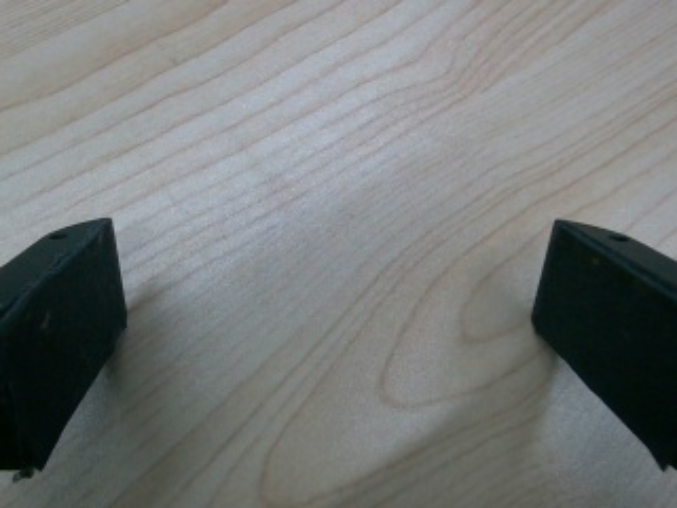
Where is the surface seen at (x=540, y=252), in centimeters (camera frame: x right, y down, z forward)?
(4.6, 0.0, 11.0)

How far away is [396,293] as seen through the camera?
0.336 ft

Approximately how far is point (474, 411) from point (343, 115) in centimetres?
7.7

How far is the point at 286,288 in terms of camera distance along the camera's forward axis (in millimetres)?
100

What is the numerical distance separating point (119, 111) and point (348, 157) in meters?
0.061

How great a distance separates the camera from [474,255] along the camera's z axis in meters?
0.108

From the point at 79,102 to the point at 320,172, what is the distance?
67 millimetres

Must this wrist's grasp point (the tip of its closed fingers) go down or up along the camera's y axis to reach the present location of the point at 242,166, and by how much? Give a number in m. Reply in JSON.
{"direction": "up", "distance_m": 0.028}

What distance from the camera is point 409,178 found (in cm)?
11.4

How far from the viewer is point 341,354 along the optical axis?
0.096 meters

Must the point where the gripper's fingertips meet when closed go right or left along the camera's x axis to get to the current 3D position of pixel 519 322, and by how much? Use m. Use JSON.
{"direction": "right", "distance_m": 0.039}

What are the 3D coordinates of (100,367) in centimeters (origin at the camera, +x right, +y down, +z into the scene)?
(-4.1, 2.0, 7.6)

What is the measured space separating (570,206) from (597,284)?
1.66 inches

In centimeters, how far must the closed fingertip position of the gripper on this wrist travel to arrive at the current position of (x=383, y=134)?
3.9

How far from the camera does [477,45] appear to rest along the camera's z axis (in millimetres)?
133

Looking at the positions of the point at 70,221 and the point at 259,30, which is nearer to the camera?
the point at 70,221

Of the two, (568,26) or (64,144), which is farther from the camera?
(568,26)

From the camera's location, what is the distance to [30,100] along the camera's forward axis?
0.370 feet

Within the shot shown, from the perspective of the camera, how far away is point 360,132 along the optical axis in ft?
0.387

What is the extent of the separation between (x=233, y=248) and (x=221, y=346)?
22mm

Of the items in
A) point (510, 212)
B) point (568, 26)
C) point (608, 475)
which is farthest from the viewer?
point (568, 26)

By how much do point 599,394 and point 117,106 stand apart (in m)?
0.123

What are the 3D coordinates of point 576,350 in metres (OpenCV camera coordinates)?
(0.041, 0.017, 0.084)

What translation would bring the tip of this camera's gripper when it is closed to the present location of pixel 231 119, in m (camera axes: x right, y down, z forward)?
(-0.027, -0.041, 0.003)

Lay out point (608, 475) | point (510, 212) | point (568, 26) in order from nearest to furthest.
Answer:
point (608, 475) < point (510, 212) < point (568, 26)

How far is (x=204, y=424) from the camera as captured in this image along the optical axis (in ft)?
0.289
